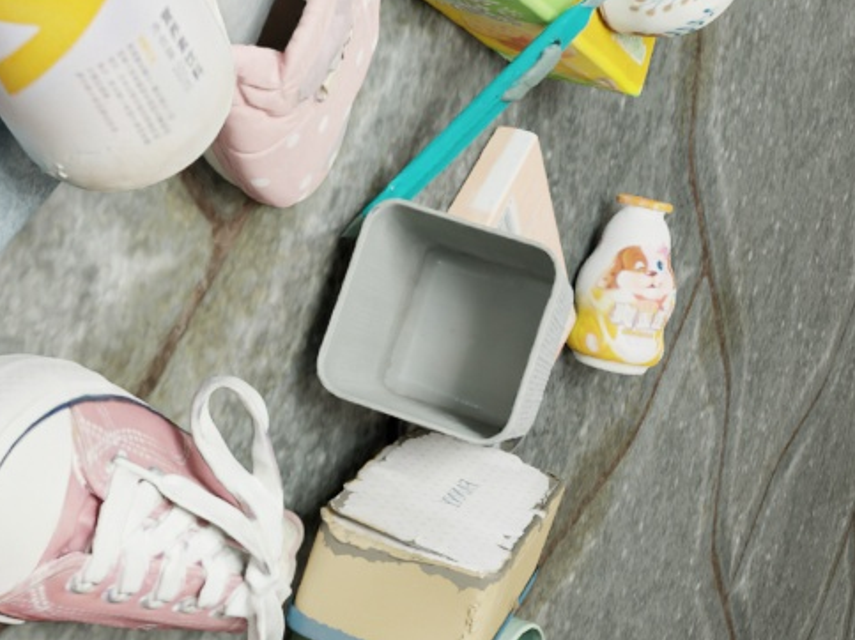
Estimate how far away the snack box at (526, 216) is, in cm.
88.5
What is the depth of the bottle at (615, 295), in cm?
101.3
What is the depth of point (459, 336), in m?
0.70
